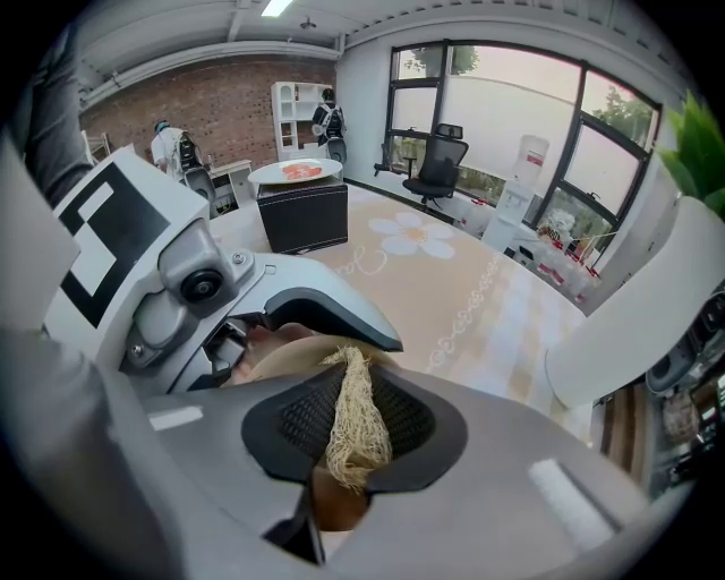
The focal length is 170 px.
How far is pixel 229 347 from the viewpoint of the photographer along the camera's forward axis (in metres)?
0.114

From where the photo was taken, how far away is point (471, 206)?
1695mm

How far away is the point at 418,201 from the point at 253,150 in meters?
2.817

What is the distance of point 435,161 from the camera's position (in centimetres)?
173.2

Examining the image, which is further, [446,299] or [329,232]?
[329,232]

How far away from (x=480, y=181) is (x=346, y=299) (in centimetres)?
266.7

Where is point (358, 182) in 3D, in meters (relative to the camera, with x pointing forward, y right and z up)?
(3.212, -0.055, 2.048)

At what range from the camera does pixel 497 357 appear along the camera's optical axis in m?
0.152

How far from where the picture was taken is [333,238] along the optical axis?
0.904ft

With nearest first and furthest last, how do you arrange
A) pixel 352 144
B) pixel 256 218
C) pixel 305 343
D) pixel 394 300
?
pixel 305 343
pixel 394 300
pixel 256 218
pixel 352 144

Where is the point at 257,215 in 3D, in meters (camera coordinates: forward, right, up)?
(0.367, -0.254, 0.165)

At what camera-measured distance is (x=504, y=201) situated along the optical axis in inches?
51.38

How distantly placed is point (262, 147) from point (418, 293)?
3404mm

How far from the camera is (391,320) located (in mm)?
186

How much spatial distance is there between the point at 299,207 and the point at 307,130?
3505mm

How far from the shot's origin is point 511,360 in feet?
0.483

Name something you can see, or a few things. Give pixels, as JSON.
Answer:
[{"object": "scrubber", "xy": [357, 423]}]

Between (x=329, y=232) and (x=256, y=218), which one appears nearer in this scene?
(x=329, y=232)
